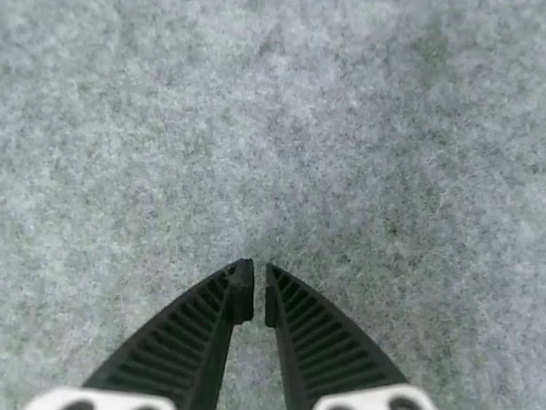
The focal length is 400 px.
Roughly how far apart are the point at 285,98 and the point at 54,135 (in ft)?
0.278

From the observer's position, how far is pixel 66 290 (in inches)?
5.49

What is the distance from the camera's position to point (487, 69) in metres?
0.151

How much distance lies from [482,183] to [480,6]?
0.225ft

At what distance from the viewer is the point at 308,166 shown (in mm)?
146

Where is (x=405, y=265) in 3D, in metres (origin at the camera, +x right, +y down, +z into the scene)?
(0.046, 0.021, 0.142)

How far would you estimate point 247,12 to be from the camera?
152 millimetres

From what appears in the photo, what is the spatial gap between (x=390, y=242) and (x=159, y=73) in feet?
0.341

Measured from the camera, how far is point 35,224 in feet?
0.466

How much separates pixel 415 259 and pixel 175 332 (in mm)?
86

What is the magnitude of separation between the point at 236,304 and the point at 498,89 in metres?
0.123

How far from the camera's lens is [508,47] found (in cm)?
15.2

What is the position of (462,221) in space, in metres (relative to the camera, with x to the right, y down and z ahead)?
(0.067, 0.006, 0.144)

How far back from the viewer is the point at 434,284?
141 mm

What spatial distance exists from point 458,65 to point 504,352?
0.104m

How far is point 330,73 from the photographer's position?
150mm

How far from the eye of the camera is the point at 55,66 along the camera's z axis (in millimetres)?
149

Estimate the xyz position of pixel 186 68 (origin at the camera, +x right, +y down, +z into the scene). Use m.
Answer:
(-0.032, -0.050, 0.149)
